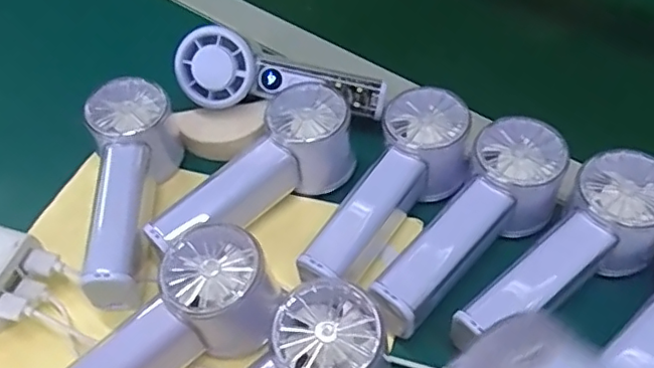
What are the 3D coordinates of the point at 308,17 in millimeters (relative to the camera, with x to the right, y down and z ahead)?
(-49, -437, 1562)

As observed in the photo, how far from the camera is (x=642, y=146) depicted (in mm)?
1144

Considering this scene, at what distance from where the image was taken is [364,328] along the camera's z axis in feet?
0.95

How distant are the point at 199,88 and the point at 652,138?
1002mm

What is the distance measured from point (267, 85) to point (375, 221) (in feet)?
0.47

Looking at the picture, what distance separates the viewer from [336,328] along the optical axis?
0.28m

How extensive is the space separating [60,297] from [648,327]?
33.5 centimetres

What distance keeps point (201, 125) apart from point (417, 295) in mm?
208

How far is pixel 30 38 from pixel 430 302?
770mm

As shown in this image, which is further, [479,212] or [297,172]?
[297,172]

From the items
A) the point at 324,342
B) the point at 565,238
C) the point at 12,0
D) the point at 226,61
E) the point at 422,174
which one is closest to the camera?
the point at 324,342

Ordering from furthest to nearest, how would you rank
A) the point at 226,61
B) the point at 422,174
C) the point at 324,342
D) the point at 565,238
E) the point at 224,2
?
the point at 224,2 → the point at 226,61 → the point at 422,174 → the point at 565,238 → the point at 324,342

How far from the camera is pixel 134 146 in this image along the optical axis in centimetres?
39.0

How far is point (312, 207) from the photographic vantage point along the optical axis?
41.6 cm

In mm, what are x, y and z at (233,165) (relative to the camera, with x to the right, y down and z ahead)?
(-59, -12, 377)

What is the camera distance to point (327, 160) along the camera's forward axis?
0.40 meters

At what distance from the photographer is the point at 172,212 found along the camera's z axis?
36.3 centimetres

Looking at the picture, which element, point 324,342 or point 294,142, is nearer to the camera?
point 324,342

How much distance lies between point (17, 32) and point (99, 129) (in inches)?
22.15

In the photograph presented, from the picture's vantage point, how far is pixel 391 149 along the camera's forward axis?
377 mm

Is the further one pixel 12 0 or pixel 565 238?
pixel 12 0

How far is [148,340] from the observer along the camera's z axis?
0.994 feet

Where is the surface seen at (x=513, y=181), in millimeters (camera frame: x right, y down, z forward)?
(110, -1, 352)
